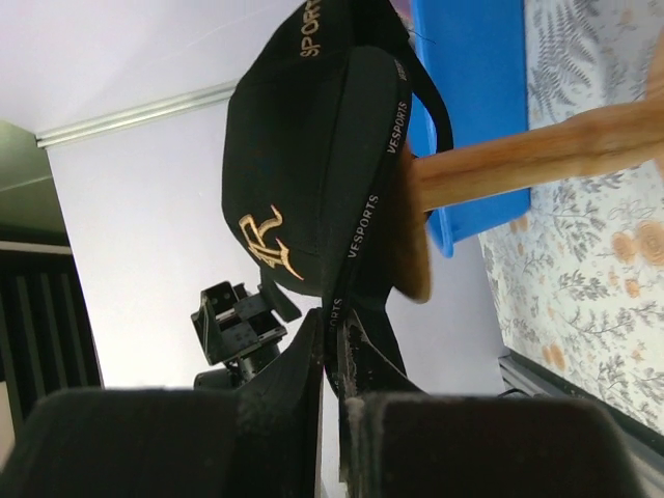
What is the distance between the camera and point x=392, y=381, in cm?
7.9
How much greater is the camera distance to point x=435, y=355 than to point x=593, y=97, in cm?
54.7
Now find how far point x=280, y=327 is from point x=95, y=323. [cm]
72.1
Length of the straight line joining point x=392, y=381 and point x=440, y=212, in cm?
46.4
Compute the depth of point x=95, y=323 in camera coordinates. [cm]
98.0
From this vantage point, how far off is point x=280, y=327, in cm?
48.6
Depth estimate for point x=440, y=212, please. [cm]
52.0
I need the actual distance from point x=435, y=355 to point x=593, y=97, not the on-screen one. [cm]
66.0
